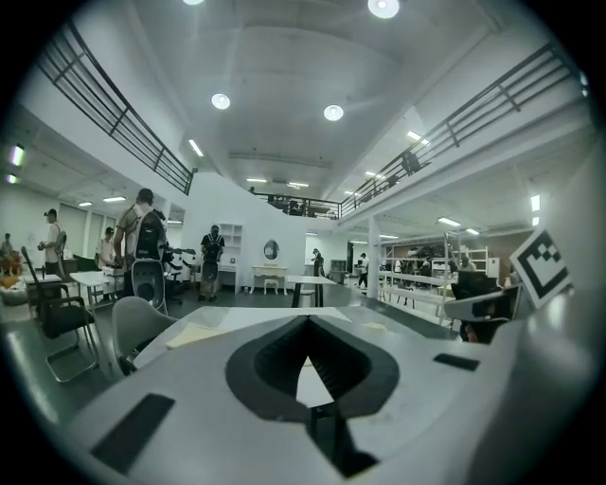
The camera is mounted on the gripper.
The camera's distance to the pants at (x=194, y=333) comes out to 45 centimeters.
The scene depth at the surface at (x=410, y=307) is 324 centimeters.
Given the surface at (x=295, y=249) and the surface at (x=354, y=183), the farther one from the lens is the surface at (x=354, y=183).
Of the surface at (x=326, y=177) and the surface at (x=263, y=239), the shallower in depth is the surface at (x=263, y=239).
The Euclidean distance from the pants at (x=194, y=333) to the surface at (x=273, y=185) measures 934 centimeters.
The nearer to the camera, of the surface at (x=273, y=185) and the surface at (x=338, y=168), is the surface at (x=338, y=168).
